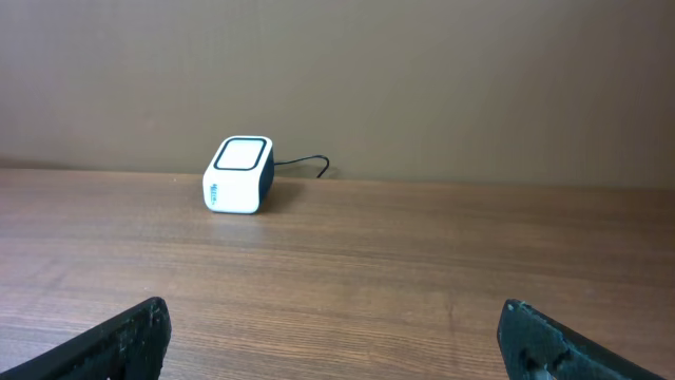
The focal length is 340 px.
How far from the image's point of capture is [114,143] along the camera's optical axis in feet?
2.242

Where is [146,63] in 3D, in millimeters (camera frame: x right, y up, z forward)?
(-334, 223, 603)

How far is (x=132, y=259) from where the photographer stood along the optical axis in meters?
0.425

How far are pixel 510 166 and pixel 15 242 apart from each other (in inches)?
29.94

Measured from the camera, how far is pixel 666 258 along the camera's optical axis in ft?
1.327

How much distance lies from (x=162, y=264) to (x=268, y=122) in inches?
12.06

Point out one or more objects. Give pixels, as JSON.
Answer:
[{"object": "thin black cable", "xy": [327, 162]}]

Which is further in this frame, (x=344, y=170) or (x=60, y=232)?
(x=344, y=170)

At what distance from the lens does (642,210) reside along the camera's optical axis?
0.505 m

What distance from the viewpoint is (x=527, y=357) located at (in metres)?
0.081

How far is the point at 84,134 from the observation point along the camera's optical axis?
68.5cm

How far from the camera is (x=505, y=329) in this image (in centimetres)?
9.1

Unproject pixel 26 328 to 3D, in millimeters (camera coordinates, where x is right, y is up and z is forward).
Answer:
(-298, -135, 329)

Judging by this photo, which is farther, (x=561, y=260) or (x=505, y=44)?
(x=505, y=44)

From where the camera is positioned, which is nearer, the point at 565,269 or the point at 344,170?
the point at 565,269

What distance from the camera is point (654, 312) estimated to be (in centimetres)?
33.0

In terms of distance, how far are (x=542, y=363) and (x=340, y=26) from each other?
541 millimetres

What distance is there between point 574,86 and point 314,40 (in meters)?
0.406
